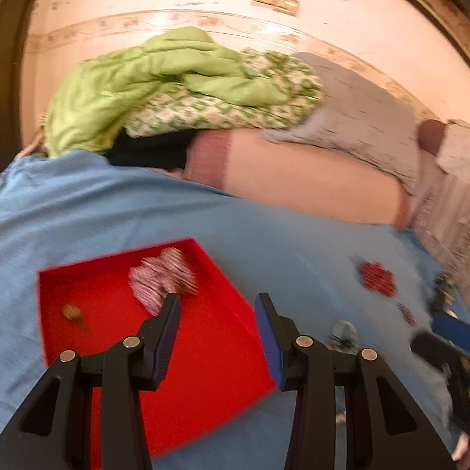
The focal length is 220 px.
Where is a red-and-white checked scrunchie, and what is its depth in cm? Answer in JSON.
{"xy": [162, 282], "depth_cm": 25.5}
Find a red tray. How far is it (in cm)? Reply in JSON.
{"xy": [220, 369], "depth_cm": 21.6}
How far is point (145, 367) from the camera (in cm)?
6.7
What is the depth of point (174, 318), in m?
0.100
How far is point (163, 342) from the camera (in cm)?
8.0
